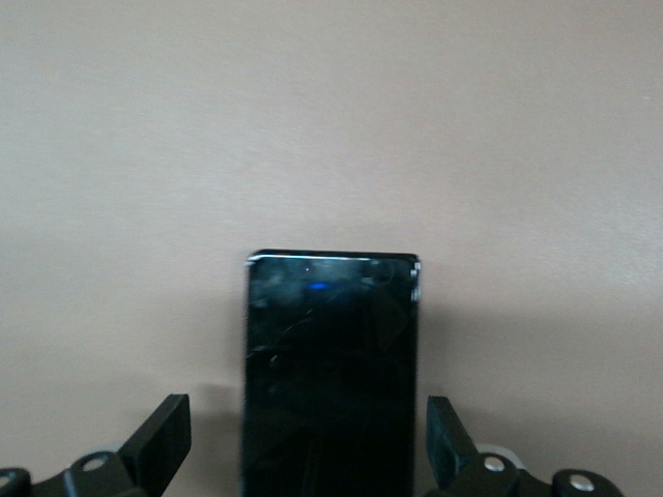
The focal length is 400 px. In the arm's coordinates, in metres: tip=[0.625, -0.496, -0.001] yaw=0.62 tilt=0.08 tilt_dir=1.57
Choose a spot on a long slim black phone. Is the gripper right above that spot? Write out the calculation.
Long slim black phone: pixel (332, 373)
Where the gripper would land: (309, 404)
Gap right in the image ~ 0.010 m
Gap up in the image ~ 0.015 m
Image right, in the arm's axes = (cos(yaw), sin(yaw)) = (cos(0.62), sin(0.62)) = (0.814, 0.581)
Image up, in the arm's axes = (-sin(yaw), cos(yaw)) = (-0.581, 0.814)
Move = gap right * image right + gap up * image up = 0.010 * (0.814, 0.581) + 0.015 * (-0.581, 0.814) = (-0.001, 0.018) m
Target = tip + move = (0.625, -0.496) + (-0.001, 0.018) = (0.624, -0.478) m
Distance to move = sqrt((-0.001)**2 + 0.018**2) = 0.018 m
Lined up (within 0.02 m)? 0.018 < 0.02, so yes
